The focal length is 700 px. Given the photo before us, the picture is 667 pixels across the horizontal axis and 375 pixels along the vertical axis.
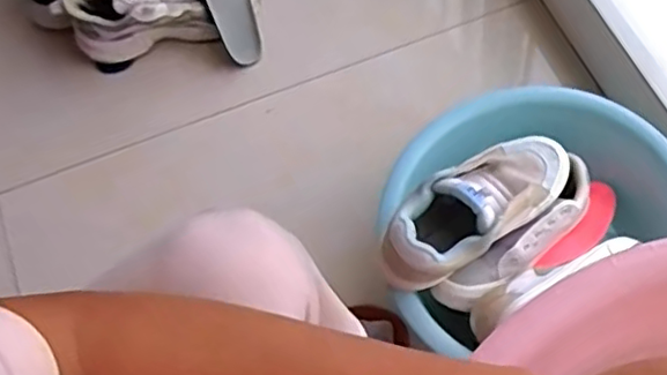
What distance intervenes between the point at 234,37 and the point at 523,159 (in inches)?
18.99

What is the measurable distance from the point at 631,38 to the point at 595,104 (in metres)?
0.133

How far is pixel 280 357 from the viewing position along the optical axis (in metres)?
0.312

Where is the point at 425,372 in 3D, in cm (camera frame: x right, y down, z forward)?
(4.2, 8.3, 30.8)

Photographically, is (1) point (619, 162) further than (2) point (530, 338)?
Yes

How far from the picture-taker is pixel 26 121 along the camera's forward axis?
1136 mm

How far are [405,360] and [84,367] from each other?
13.3cm

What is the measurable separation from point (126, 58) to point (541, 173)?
24.80 inches

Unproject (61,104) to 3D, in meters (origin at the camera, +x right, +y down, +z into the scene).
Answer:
(-0.376, -0.118, 1.112)

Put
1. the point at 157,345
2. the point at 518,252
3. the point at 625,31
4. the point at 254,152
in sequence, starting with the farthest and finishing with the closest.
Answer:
the point at 254,152, the point at 625,31, the point at 518,252, the point at 157,345

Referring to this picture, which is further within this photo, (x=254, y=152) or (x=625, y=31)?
(x=254, y=152)

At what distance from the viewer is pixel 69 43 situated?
3.691 ft

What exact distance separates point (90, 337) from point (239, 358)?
62 millimetres

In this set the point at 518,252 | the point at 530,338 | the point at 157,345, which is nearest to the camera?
the point at 157,345

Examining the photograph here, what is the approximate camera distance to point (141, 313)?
0.324 metres

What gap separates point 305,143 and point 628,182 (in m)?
0.455

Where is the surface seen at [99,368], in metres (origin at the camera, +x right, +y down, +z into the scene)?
(-0.093, 0.076, 0.314)

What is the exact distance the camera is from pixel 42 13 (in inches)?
43.77

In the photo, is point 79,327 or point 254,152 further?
point 254,152

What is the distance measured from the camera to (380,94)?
1.032 m

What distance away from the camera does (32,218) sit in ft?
3.379

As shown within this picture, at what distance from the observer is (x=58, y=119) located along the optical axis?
1096 mm

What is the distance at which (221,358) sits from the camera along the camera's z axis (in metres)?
0.312
